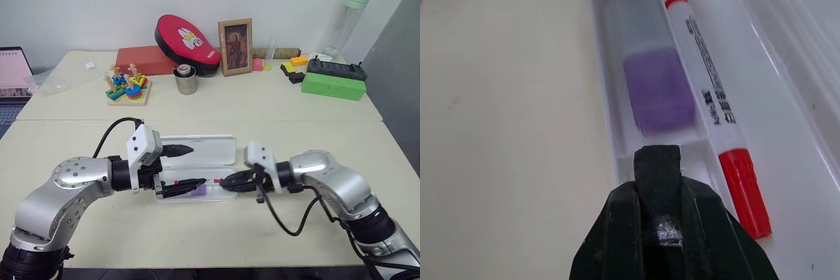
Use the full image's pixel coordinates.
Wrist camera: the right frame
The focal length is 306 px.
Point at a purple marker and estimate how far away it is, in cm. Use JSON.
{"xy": [657, 91], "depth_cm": 13.2}
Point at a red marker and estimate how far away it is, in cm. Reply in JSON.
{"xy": [712, 109], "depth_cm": 13.2}
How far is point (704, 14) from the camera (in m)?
0.174
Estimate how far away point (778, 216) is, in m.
0.119
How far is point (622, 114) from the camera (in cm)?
14.7
